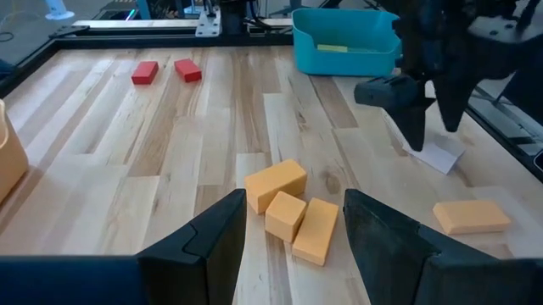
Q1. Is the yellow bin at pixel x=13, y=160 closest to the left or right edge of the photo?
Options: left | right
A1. left

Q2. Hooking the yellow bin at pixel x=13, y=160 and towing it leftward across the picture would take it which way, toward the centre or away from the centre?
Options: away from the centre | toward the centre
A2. away from the centre

